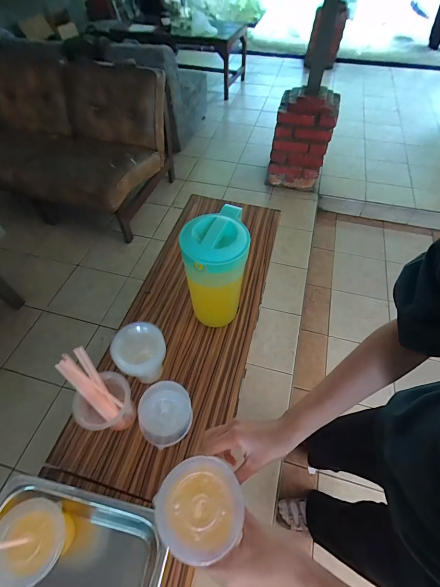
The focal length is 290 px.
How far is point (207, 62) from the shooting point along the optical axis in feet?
7.708

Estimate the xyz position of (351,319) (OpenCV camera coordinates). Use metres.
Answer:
(0.654, 0.128, 1.461)

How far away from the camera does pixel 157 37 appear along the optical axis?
2110 millimetres

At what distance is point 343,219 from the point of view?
186.7 centimetres

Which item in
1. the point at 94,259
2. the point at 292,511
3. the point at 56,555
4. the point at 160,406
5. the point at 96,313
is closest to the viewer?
the point at 56,555

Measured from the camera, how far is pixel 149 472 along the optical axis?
0.501 metres

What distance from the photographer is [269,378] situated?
118.3 centimetres

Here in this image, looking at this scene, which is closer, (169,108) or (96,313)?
(96,313)

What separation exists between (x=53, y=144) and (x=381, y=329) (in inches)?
76.62

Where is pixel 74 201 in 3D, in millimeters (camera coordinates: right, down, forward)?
(-701, -444, 1416)

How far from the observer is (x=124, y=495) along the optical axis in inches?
19.01

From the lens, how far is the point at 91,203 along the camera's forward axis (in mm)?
1345

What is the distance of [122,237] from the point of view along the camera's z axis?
163.4cm

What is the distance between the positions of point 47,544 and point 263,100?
9.537 ft

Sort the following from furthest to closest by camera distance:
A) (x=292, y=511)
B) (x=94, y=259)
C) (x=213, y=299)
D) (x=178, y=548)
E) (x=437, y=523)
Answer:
1. (x=94, y=259)
2. (x=292, y=511)
3. (x=213, y=299)
4. (x=437, y=523)
5. (x=178, y=548)

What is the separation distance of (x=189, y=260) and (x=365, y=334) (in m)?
1.219

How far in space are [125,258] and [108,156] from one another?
52.4cm

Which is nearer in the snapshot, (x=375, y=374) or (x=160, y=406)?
(x=375, y=374)

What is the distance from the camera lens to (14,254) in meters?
1.578

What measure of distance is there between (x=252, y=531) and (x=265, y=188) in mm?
1834

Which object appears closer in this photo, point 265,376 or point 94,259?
point 265,376

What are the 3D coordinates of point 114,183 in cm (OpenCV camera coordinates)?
(-46.8, -48.7, 129.7)

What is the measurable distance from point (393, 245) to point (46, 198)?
1882 millimetres
